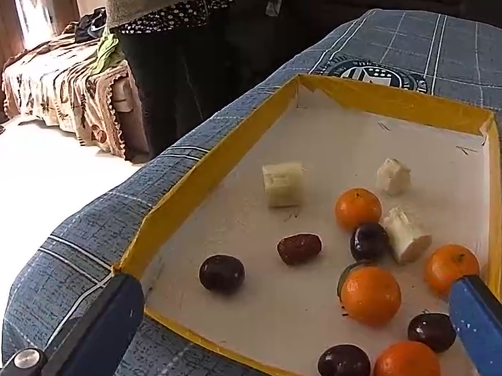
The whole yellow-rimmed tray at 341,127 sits 408 mm from the camera.
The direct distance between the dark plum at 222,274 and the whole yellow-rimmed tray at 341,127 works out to 229 mm.
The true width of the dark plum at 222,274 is 29 mm.
